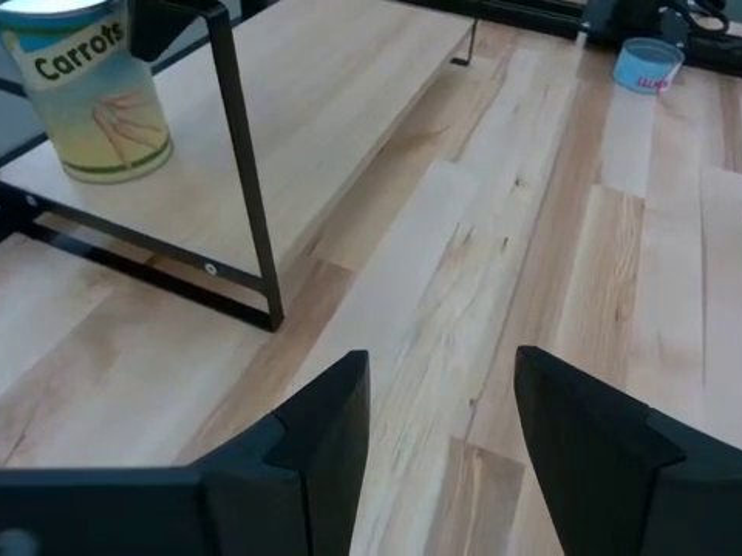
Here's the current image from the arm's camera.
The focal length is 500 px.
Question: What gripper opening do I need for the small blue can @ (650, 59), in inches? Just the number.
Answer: 2.3

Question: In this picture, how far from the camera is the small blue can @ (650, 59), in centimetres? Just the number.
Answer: 54.1

